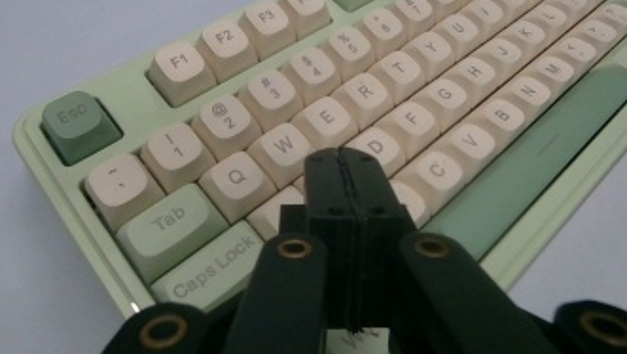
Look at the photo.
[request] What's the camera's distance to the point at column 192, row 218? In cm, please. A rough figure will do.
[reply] 12 cm
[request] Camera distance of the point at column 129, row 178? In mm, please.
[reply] 117 mm
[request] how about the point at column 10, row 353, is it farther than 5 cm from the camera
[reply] Yes
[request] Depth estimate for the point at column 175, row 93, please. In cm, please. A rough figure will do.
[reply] 14 cm
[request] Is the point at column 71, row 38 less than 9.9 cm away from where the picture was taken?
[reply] No
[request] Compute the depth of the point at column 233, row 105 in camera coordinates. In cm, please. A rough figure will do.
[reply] 13 cm
